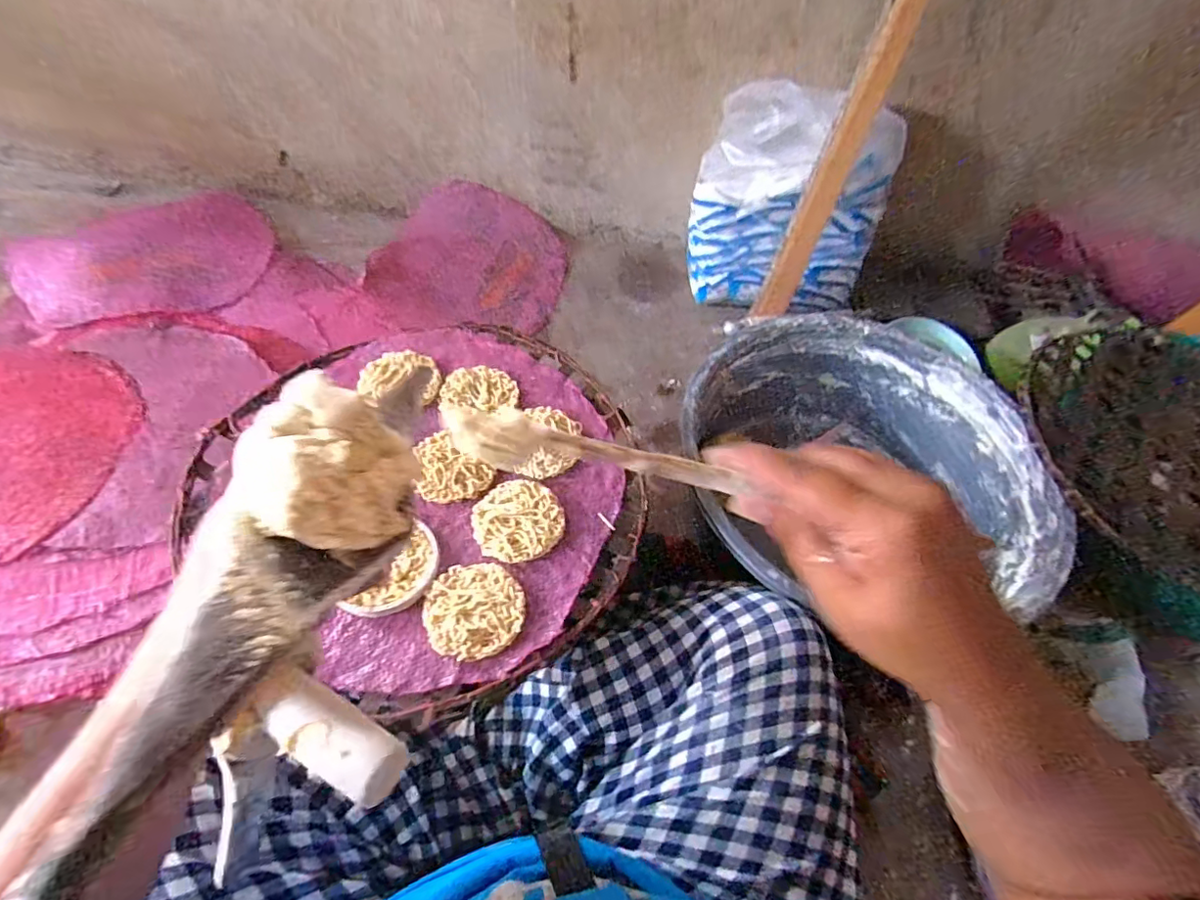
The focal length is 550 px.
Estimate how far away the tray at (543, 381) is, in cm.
50.3
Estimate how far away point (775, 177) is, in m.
0.788
